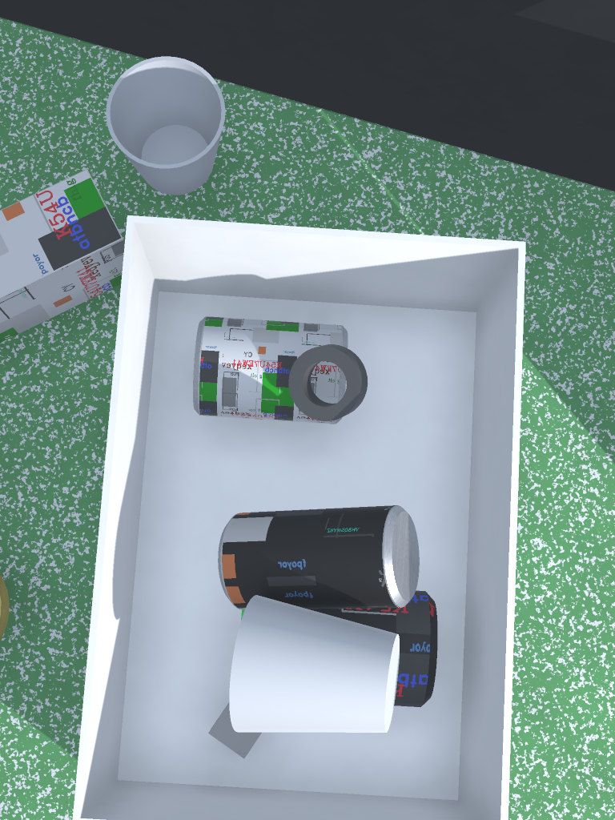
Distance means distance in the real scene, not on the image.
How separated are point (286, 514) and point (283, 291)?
0.661 feet

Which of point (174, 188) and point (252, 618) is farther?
point (174, 188)

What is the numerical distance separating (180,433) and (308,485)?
10.7 cm

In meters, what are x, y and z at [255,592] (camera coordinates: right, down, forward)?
(-0.035, 0.121, 0.784)

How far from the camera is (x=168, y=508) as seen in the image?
0.908 meters

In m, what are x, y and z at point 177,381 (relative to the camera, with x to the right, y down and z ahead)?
(-0.101, -0.022, 0.925)

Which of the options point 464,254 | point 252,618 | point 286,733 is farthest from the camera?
point 286,733

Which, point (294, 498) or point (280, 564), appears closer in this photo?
point (280, 564)

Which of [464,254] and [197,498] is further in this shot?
[197,498]

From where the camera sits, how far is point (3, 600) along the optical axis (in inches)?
34.44

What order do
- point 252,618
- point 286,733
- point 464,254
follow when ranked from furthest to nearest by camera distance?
point 286,733 → point 464,254 → point 252,618

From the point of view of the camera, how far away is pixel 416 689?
82.0 cm

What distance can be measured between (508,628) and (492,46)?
76.4cm

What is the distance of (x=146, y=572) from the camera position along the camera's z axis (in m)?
0.900

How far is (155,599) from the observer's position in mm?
896

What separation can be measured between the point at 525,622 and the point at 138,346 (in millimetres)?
357

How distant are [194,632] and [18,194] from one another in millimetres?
373

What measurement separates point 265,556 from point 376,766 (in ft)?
0.696

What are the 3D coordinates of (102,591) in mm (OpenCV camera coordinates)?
(-127, 113, 741)

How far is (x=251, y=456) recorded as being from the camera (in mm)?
917

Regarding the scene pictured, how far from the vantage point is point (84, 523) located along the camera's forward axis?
90.8 centimetres

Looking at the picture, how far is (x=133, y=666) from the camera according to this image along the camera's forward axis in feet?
2.912

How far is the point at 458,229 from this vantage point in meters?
0.955
